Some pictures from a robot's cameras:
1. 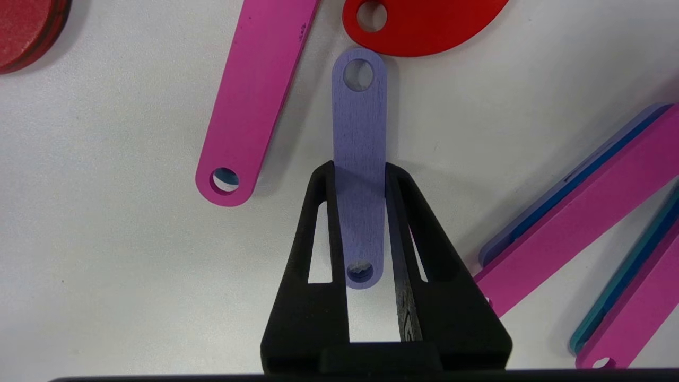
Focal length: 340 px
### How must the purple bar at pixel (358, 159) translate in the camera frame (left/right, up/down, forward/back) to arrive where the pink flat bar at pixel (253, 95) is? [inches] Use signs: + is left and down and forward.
[1.3, -0.8, -0.3]

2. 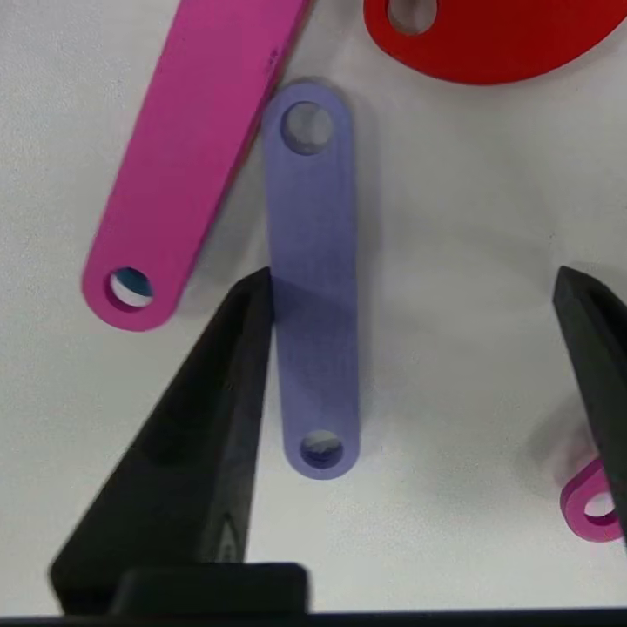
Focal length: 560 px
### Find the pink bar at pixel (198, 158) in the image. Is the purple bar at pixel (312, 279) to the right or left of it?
right

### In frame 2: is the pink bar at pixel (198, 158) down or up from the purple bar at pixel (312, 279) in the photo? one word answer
up

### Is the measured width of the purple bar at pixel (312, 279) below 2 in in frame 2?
Yes.

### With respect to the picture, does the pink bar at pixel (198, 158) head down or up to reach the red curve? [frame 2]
up

